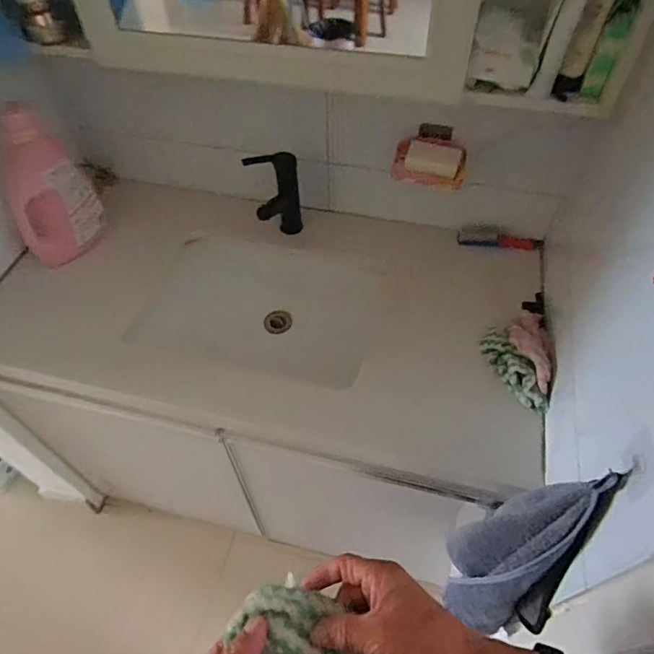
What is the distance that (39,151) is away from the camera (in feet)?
2.928

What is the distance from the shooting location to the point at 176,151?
1068 millimetres

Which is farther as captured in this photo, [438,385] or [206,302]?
[206,302]

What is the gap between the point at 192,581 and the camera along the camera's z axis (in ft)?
4.894

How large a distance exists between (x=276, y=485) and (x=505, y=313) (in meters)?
0.762

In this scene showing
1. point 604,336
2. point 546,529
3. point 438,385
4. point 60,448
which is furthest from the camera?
point 60,448

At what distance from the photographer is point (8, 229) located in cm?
91.6

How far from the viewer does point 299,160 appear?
1.023m

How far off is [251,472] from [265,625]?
3.224 feet

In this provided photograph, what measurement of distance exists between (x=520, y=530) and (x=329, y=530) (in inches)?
30.35

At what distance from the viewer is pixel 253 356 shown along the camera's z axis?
1080 millimetres

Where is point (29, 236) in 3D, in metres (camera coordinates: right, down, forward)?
(-0.564, -0.172, 0.935)

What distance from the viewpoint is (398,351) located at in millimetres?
994

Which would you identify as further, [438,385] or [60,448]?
[60,448]

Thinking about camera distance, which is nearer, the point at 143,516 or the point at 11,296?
the point at 11,296

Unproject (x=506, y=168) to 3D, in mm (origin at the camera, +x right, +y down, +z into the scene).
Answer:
(358, -317, 987)

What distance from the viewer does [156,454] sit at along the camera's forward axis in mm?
1462

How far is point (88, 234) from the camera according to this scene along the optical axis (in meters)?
0.999

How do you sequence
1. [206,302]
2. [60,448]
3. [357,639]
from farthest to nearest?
[60,448] → [206,302] → [357,639]

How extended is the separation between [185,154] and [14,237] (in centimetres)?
37.6

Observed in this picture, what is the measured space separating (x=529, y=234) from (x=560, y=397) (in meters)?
0.411

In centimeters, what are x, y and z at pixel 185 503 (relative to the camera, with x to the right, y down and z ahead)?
(-42.7, 53.1, 148.6)

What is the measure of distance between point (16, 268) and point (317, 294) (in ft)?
1.930
